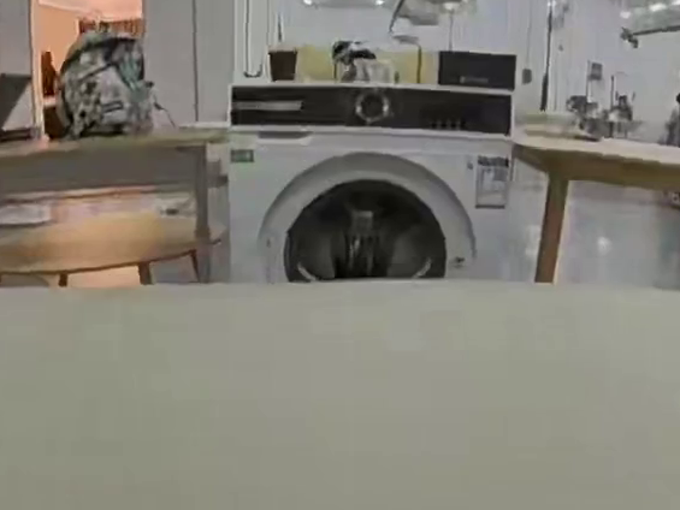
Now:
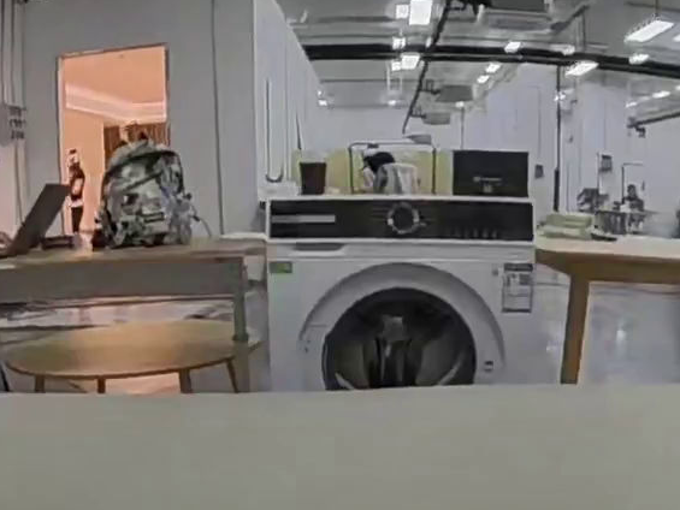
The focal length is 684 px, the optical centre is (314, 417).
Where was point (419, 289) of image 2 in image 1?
[388, 181]
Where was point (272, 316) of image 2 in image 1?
[233, 206]
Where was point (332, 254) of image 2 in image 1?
[297, 142]
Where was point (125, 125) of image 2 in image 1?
[100, 21]
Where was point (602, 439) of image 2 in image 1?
[572, 342]
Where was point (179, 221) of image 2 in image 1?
[139, 110]
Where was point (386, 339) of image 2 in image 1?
[356, 234]
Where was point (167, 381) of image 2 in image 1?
[128, 275]
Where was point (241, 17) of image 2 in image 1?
out of view
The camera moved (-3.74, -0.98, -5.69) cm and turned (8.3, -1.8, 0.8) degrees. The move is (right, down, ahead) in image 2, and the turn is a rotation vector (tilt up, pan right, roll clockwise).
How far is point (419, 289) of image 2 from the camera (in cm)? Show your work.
Same point in image 1: (388, 181)
Lens distortion: too large to triangulate
Depth by eye ≈ 146.3 cm
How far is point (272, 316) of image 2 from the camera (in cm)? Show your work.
Same point in image 1: (233, 206)
Lens distortion: too large to triangulate
Depth by eye ≈ 150.4 cm
